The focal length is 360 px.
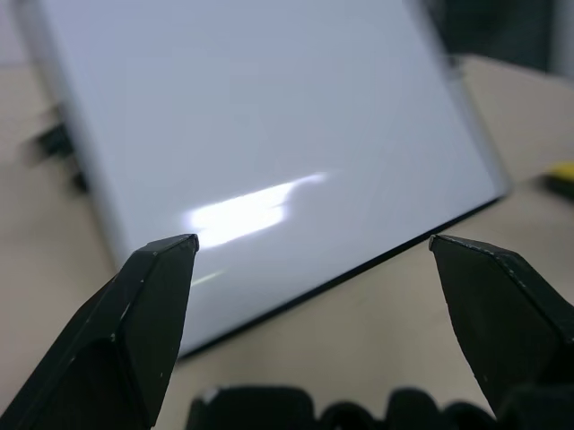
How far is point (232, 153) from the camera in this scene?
18.5 centimetres

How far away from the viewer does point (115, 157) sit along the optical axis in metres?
0.16

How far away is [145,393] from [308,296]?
0.392 ft

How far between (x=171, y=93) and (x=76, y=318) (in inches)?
5.71

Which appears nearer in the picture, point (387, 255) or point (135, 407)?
point (135, 407)

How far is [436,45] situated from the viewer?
29.2 cm

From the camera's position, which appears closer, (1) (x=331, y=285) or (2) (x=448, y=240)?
(2) (x=448, y=240)

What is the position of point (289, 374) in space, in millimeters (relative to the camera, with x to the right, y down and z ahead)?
(1, 71, 160)

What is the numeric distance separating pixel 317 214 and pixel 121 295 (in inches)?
5.57

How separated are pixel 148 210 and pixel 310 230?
0.270ft

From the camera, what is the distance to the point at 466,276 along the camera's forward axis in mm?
85

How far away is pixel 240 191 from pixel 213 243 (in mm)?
31

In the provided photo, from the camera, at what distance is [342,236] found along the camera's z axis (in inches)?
7.84

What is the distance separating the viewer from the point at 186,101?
7.16 inches

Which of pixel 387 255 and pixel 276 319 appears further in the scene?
pixel 387 255

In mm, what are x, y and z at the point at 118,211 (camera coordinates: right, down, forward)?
(-74, -2, 156)

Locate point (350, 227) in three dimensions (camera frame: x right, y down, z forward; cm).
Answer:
(3.6, 0.6, 20.3)

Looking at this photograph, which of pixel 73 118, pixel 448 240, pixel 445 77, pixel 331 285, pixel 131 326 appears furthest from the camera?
pixel 445 77

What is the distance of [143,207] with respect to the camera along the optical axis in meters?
0.16

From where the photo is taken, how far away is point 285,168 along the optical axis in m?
0.20

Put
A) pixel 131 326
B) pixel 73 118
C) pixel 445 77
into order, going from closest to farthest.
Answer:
pixel 131 326 < pixel 73 118 < pixel 445 77

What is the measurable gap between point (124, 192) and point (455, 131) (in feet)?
0.78

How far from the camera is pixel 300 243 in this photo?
0.19 m
